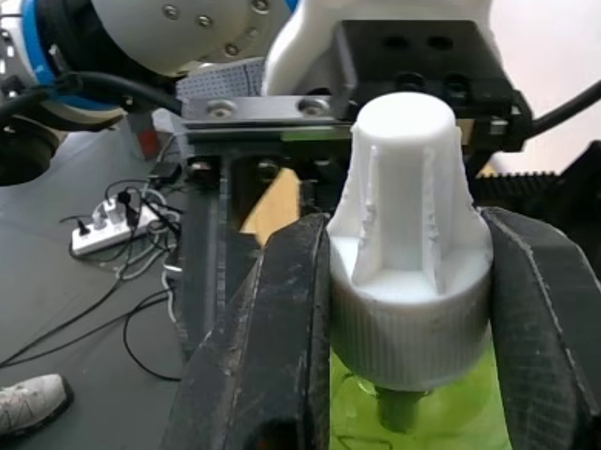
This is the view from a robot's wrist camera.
Query: Depth-wise, which is further back, pixel (x=370, y=295) or pixel (x=30, y=117)? Reply in plain English.
Result: Of pixel (x=370, y=295) and pixel (x=30, y=117), the one sitting further away is pixel (x=30, y=117).
Query: Estimate the camera's range to pixel (x=427, y=359). Reply in plain English.
Result: The camera sees pixel (x=427, y=359) at a depth of 3.4 inches.
Query: Is pixel (x=130, y=47) nearer to the camera than pixel (x=65, y=424), or the other way round? Reply in plain English.
Result: From the camera's viewpoint, the closer of pixel (x=65, y=424) and pixel (x=130, y=47) is pixel (x=130, y=47).
Query: Need depth of pixel (x=315, y=258) from the camera. Reply in plain English.
Result: In camera coordinates, pixel (x=315, y=258) has a depth of 3.2 inches.
